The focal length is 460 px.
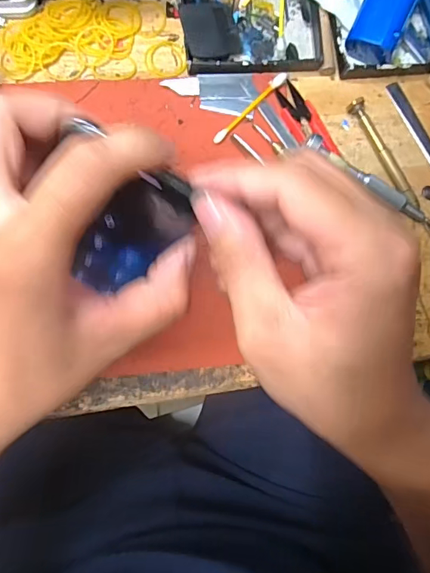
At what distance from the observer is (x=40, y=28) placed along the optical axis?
0.32m

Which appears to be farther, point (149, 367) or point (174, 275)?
point (149, 367)

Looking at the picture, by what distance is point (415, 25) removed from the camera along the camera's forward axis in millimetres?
339

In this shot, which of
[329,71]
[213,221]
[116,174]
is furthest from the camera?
[329,71]

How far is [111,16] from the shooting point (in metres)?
0.32

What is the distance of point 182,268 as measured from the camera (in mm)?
207

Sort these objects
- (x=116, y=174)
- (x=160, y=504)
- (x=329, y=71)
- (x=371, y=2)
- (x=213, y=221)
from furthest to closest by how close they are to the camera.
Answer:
(x=160, y=504) > (x=329, y=71) > (x=371, y=2) > (x=213, y=221) > (x=116, y=174)

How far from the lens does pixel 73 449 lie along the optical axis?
1.406ft

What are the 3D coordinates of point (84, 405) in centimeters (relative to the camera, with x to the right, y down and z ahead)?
(-8.4, 7.6, 29.8)

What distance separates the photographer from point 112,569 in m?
0.37

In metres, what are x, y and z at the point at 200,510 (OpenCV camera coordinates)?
(-0.014, 0.207, 0.429)

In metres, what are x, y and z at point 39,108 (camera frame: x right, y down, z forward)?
(-0.069, -0.070, 0.179)

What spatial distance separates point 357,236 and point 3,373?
143 mm

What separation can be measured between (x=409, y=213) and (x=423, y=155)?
50mm

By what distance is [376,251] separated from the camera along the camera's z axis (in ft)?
0.52

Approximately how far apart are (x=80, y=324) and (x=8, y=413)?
0.05 metres

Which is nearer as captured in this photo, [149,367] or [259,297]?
[259,297]

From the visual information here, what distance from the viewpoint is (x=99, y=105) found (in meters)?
0.31

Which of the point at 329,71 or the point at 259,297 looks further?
the point at 329,71

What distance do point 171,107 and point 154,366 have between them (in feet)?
0.59

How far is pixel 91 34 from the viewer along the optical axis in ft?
1.05

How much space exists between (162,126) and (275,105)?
0.08 metres

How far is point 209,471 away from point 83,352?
1.075 ft
